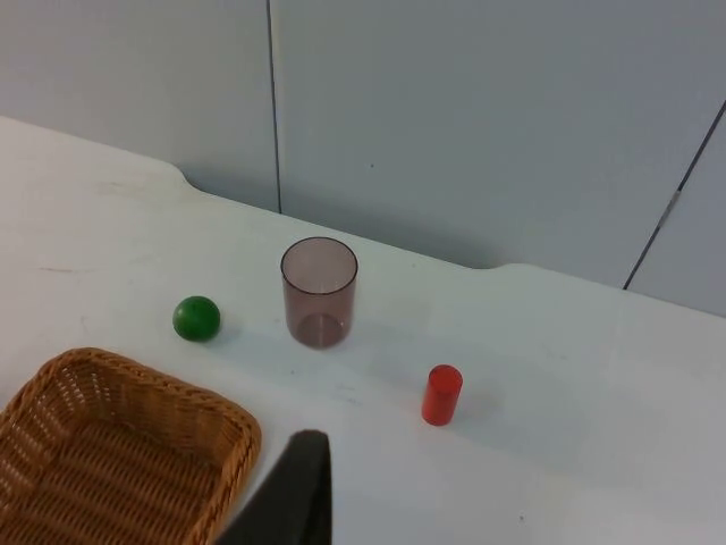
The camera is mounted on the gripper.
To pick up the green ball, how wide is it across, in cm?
That'd be about 4.4 centimetres.
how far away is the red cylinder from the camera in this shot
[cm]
I'd say 59.7 centimetres.
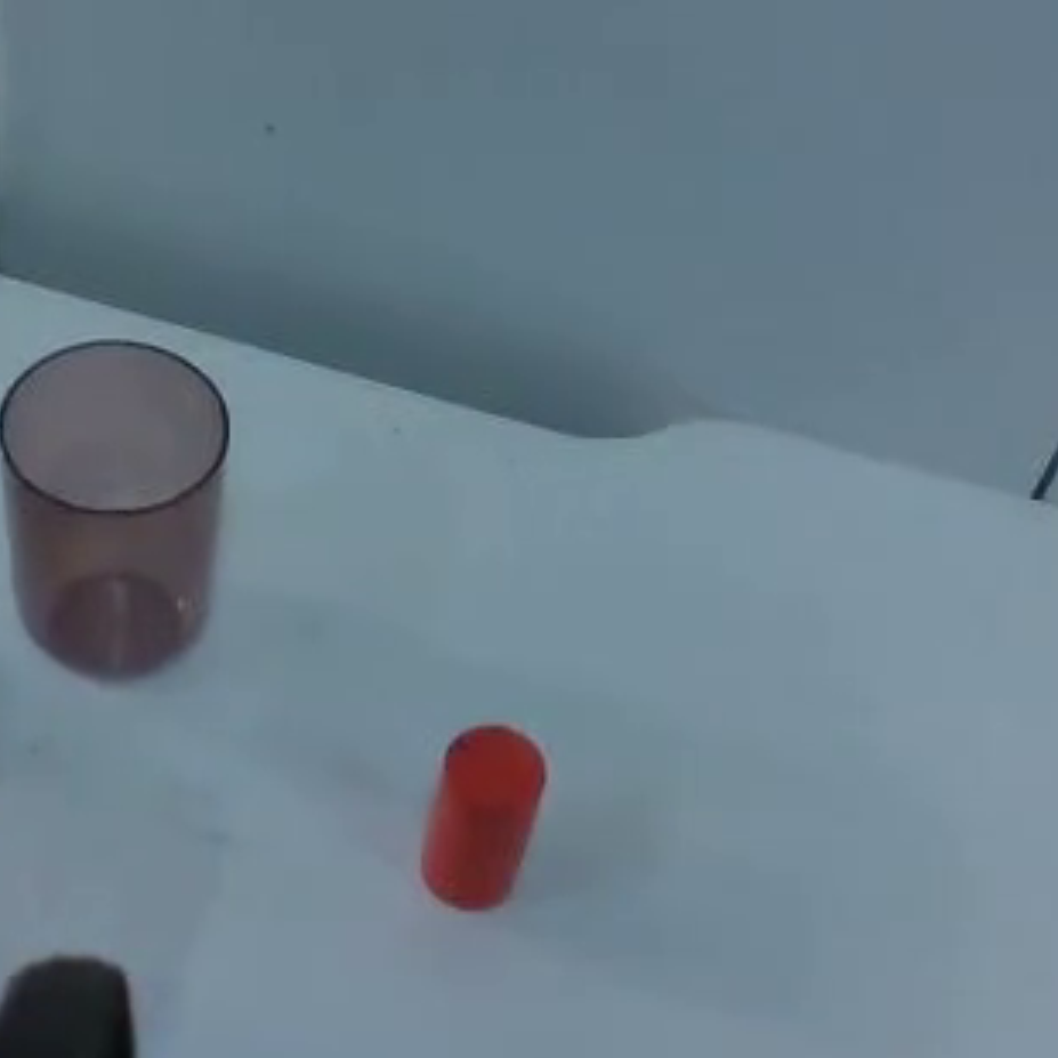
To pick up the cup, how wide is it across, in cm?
That'd be about 6.2 centimetres.
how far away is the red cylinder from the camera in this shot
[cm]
I'd say 59.2 centimetres.
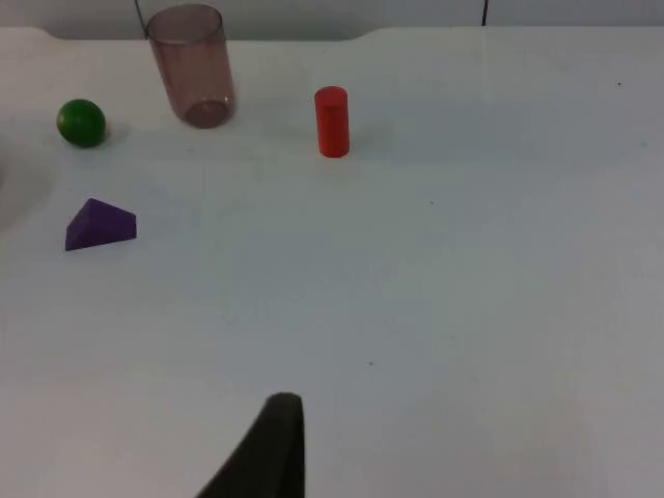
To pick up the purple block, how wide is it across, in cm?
That'd be about 3.7 centimetres.
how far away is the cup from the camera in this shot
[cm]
I'd say 60.8 centimetres.
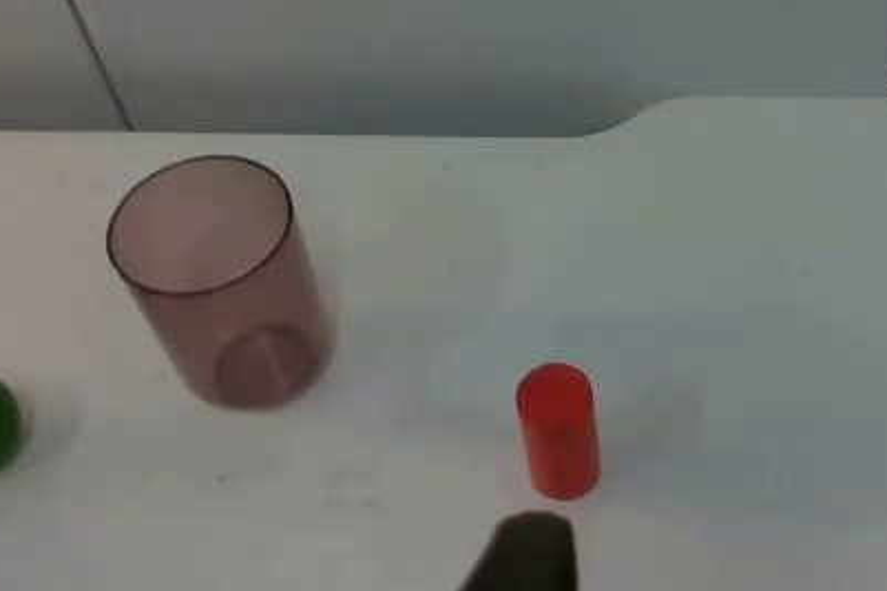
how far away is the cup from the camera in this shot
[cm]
I'd say 55.9 centimetres.
